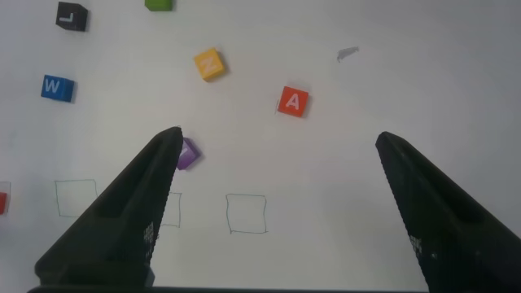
In the photo, is the block at (59,86) right or left of the cube at (208,62)? Answer: left
Is the cube at (208,62) less than 1.9 in wide? Answer: yes
